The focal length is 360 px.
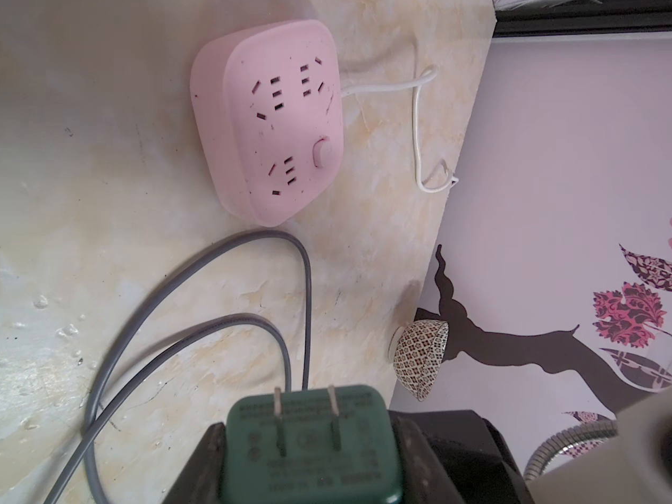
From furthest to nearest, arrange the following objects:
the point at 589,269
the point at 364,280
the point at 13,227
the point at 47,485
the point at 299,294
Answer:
the point at 589,269 → the point at 364,280 → the point at 299,294 → the point at 47,485 → the point at 13,227

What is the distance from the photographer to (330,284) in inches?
13.88

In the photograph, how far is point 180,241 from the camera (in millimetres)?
192

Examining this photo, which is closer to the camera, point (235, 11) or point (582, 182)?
point (235, 11)

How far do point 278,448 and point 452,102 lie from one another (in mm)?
526

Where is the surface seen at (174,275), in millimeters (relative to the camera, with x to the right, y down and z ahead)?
(-92, 12, 195)

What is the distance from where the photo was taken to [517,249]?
2.067 ft

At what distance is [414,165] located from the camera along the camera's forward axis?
454 mm

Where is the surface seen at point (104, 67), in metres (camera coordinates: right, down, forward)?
(-0.096, -0.072, 0.138)

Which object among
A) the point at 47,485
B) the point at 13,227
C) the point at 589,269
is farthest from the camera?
the point at 589,269

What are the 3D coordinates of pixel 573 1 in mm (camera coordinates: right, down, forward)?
(375, -375, 598)

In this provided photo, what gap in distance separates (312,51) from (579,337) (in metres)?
0.588

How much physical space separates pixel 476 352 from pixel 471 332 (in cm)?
3.3

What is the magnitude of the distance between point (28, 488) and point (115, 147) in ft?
0.508

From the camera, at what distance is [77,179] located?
0.140 m

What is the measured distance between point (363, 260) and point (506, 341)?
36.6 cm

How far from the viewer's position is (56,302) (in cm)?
14.6

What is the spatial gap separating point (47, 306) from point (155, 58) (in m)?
0.113

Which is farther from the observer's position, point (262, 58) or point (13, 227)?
point (262, 58)

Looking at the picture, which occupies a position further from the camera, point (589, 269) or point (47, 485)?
point (589, 269)

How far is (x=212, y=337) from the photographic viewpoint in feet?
0.766

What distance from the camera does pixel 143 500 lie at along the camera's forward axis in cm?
21.9

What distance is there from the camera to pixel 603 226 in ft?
1.896
